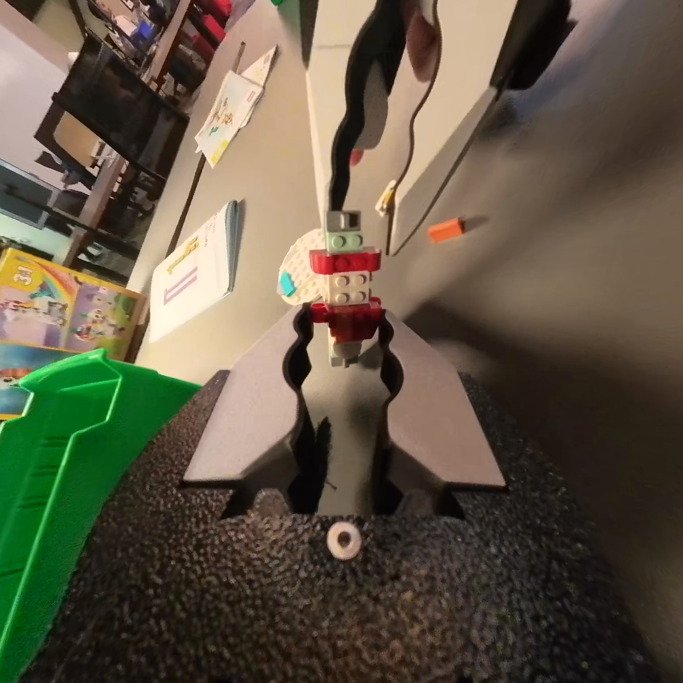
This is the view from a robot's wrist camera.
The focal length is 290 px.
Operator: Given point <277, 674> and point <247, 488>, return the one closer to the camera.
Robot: Point <277, 674>.
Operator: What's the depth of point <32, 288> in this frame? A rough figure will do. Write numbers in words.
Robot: Thirty-four centimetres.
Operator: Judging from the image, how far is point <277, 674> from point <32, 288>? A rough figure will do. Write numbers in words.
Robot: Forty-eight centimetres.
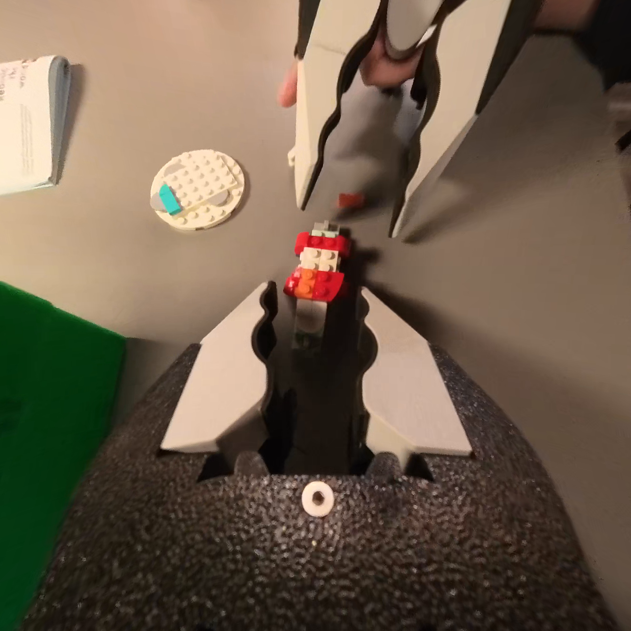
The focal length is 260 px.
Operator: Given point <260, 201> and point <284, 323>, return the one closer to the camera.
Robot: Point <284, 323>.
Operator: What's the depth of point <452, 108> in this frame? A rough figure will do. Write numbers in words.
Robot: Twelve centimetres.
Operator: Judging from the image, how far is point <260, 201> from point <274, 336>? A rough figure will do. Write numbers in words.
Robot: Eleven centimetres.
